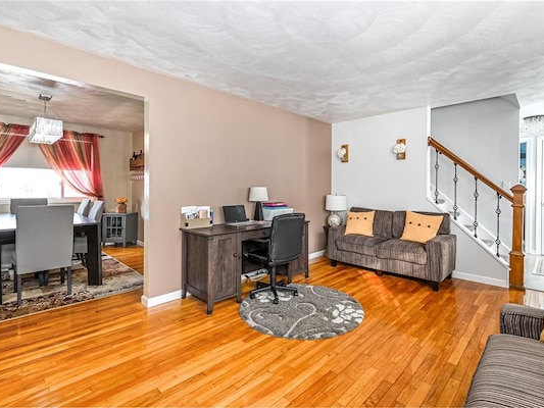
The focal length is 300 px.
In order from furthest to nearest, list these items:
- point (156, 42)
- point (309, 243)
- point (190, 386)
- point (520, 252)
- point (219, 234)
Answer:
1. point (309, 243)
2. point (520, 252)
3. point (219, 234)
4. point (156, 42)
5. point (190, 386)

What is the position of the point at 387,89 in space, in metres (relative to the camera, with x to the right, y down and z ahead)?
(1.42, -1.41, 3.63)

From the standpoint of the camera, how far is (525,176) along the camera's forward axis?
18.6ft

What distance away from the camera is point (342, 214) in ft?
18.0

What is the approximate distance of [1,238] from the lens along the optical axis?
3.12m

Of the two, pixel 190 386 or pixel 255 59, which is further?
pixel 255 59

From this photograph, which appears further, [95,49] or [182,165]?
[182,165]

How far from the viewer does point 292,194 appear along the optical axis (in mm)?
4816

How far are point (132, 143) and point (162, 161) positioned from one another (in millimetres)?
4117

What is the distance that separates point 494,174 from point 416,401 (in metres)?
4.19

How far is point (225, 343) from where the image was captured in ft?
7.92

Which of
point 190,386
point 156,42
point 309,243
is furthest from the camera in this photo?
point 309,243

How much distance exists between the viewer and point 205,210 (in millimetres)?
3621

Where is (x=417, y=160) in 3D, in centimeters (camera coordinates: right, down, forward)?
(222, -66, 448)

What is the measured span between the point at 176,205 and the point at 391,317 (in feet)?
8.35

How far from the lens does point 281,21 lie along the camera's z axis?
7.21 feet

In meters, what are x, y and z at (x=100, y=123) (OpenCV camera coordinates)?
(-3.34, -1.56, 5.95)

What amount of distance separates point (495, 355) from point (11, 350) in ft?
10.4

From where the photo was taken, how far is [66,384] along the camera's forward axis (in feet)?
6.33

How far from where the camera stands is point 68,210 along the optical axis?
3360mm

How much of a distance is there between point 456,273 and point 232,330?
10.9ft

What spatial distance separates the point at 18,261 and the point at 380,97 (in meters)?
4.57

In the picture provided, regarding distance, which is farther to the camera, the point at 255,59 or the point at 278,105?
the point at 278,105
